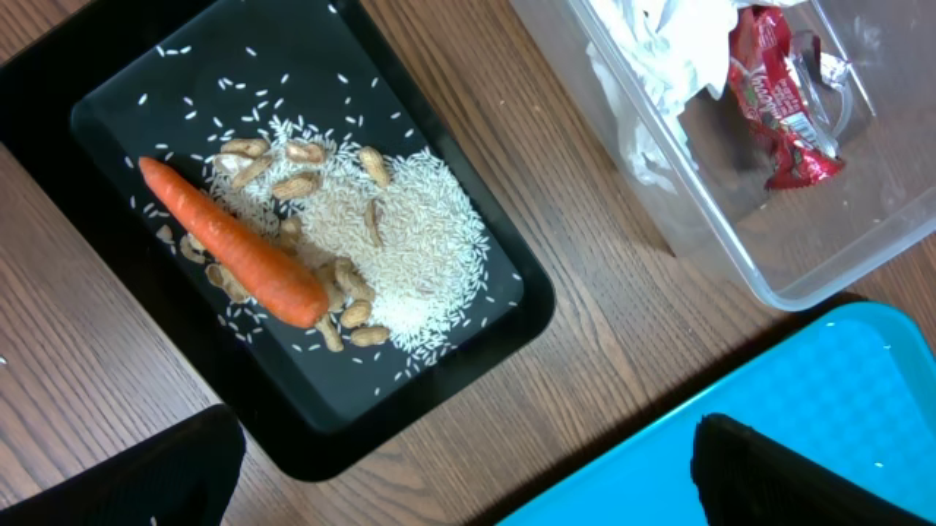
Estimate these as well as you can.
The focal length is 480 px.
Hey, is the hand aimed at the carrot seen at (x=284, y=287) to within about 50 mm? Reply YES or NO.

NO

Please find the distance between the black tray seen at (x=92, y=53) and the gripper's fingertips. Give it in millimetres.

roughly 297 mm

Vertical misalignment, gripper frame, to the red wrapper seen at (x=797, y=140): how much and which way, in millimetres?

23 mm up

